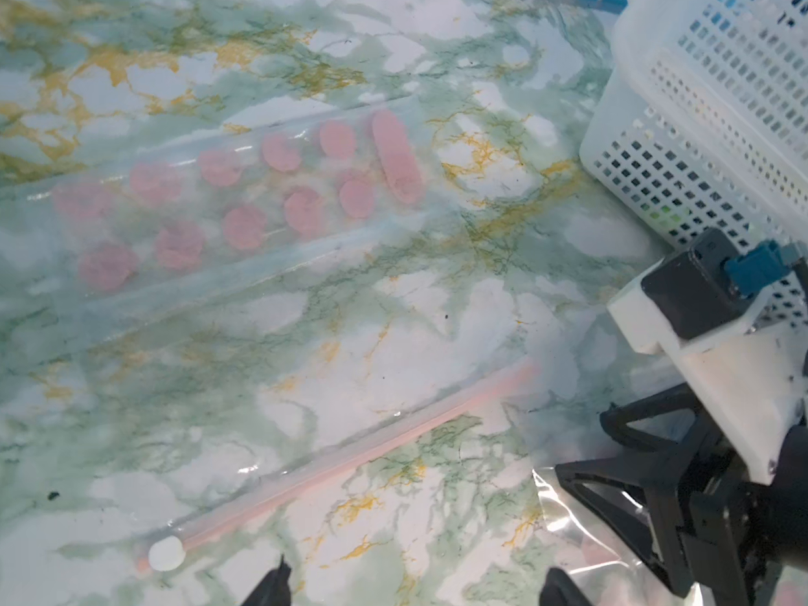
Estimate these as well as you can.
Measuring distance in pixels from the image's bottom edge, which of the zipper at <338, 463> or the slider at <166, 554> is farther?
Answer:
the zipper
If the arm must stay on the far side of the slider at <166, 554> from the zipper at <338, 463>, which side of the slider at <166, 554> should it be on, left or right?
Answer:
left
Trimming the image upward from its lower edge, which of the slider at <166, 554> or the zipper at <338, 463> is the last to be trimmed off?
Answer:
the zipper
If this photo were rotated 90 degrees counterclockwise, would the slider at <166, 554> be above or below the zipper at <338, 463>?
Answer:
below
